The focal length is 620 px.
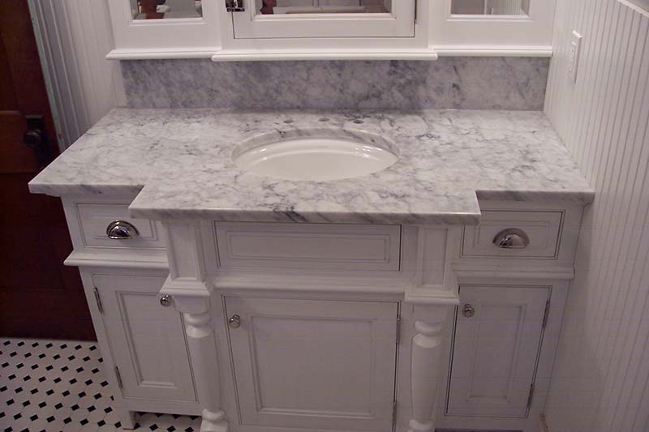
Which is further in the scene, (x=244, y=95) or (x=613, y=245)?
(x=244, y=95)

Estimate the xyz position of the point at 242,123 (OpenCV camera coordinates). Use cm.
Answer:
(-21, -24, 161)

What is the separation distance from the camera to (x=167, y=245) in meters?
1.27

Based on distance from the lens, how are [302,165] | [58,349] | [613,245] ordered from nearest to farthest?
[613,245]
[302,165]
[58,349]

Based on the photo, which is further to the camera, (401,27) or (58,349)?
(58,349)

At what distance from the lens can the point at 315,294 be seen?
134 centimetres

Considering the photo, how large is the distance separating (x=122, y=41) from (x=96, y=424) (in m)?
1.07

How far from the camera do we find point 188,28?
1.63 metres

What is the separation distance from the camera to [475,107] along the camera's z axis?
1.66 m

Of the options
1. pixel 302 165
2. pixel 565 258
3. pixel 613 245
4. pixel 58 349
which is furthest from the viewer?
pixel 58 349

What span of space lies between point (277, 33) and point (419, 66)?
1.25 ft

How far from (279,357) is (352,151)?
0.54 meters

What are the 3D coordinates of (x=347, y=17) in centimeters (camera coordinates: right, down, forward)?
(6, -50, 156)

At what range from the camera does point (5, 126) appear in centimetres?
173

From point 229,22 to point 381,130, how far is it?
1.60ft

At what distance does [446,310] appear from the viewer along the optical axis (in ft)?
4.26

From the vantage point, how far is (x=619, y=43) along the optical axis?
112 centimetres

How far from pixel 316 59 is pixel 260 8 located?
0.64 feet

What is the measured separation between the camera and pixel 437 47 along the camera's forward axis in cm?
159

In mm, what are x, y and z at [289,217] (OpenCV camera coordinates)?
(-67, 3, 1164)

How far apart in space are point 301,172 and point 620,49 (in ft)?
2.53

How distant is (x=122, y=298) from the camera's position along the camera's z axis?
4.93 feet
